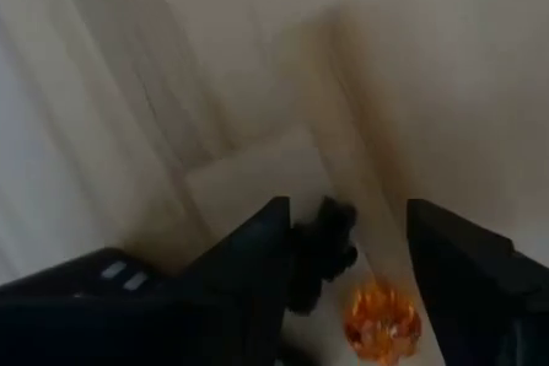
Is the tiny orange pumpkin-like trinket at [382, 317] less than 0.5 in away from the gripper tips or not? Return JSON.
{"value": false}

